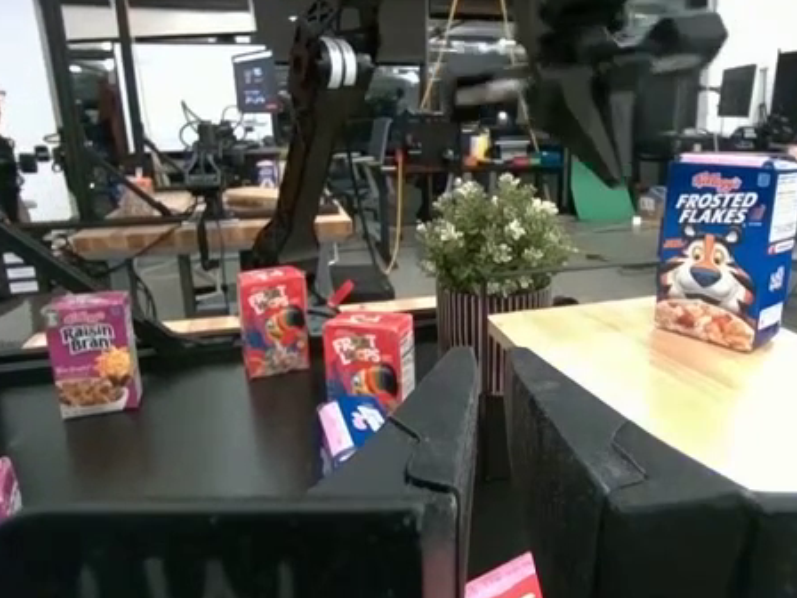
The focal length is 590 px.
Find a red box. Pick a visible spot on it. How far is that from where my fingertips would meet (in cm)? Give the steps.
Where the fingertips would meet: at (509, 385), depth ≈ 10.9 cm
Red box: at (269, 289), depth ≈ 68.5 cm
Forward = object depth - fingertip depth = 68.5 - 10.9 = 57.6 cm
Right of the fingertips ≈ -22.4 cm
Down from the fingertips ≈ -1.5 cm
Straight-line distance = √(forward² + right² + down²) = √(57.6² + (-22.4)² + (-1.5)²) = 61.8 cm
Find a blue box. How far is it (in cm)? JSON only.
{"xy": [353, 417], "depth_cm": 34.3}
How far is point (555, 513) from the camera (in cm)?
7.6
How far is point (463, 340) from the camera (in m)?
0.633
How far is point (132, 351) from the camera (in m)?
0.602
